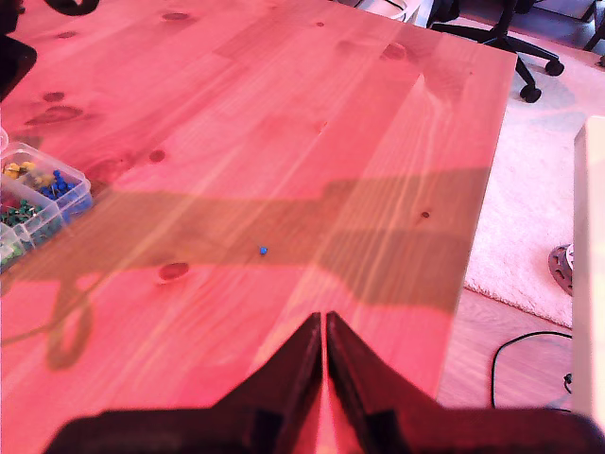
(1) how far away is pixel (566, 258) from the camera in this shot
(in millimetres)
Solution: 1116 mm
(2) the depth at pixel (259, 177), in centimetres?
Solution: 29.7 cm
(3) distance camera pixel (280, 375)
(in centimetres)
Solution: 9.2 cm
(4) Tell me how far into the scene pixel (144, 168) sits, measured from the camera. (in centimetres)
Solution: 28.9 cm
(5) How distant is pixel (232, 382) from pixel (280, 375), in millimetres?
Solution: 117 mm
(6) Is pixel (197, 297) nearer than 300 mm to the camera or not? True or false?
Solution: true
